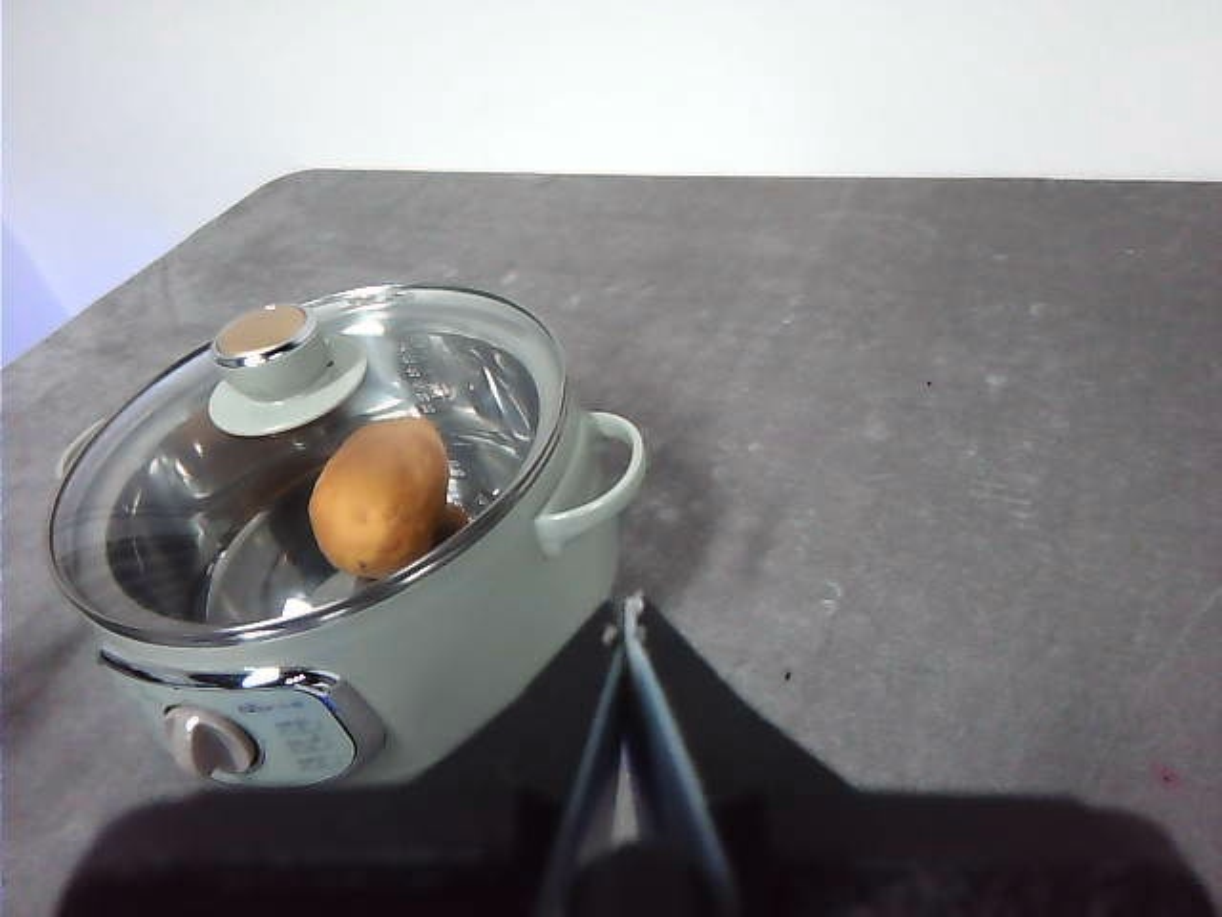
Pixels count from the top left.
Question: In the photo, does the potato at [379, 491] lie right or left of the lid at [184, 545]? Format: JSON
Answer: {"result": "right"}

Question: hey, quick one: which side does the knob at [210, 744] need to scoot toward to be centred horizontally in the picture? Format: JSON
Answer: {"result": "right"}

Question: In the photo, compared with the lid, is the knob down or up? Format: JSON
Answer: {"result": "down"}

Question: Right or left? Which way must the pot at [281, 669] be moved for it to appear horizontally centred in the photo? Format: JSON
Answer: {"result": "right"}

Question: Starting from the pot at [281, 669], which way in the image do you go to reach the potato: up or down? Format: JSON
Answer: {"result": "up"}

